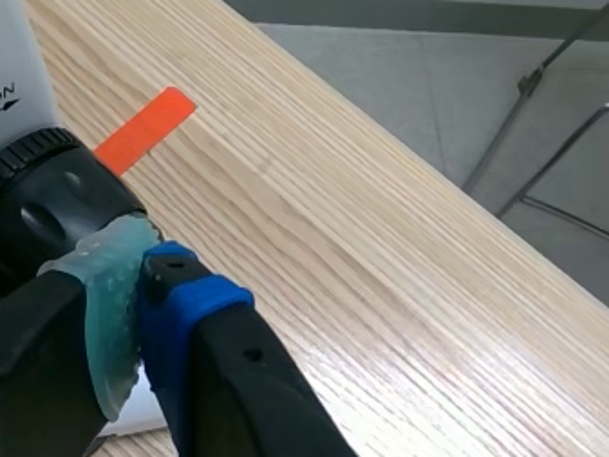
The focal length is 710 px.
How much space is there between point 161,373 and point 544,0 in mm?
1442

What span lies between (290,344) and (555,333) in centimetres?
14.1

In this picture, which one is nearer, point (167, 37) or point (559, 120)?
point (167, 37)

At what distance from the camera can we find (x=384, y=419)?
342mm

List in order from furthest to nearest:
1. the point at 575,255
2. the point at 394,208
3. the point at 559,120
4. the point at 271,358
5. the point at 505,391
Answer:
the point at 559,120 → the point at 575,255 → the point at 394,208 → the point at 505,391 → the point at 271,358

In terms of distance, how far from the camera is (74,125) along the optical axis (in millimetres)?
365

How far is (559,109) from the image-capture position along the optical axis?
143.3 cm

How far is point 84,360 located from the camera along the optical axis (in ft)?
0.348

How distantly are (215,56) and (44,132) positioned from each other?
8.68 inches

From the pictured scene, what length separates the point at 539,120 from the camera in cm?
141.1

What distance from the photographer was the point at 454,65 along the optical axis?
141.9 cm

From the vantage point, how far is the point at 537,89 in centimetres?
144.1

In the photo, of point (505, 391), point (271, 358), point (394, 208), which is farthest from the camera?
point (394, 208)

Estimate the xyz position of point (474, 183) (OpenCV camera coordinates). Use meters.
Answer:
(0.295, -0.079, 1.305)

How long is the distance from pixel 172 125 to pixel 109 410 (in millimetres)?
280

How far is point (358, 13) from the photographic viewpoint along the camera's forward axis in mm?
1378

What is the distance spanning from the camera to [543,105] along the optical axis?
142.8 cm

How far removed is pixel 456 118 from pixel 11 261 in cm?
125.7

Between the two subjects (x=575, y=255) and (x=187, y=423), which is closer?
(x=187, y=423)

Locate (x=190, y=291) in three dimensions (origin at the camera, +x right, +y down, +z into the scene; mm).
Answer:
(-17, 10, 105)

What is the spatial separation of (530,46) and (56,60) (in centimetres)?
128.1

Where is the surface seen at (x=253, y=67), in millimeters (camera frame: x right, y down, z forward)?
(-30, -92, 408)

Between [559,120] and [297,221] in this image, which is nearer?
[297,221]
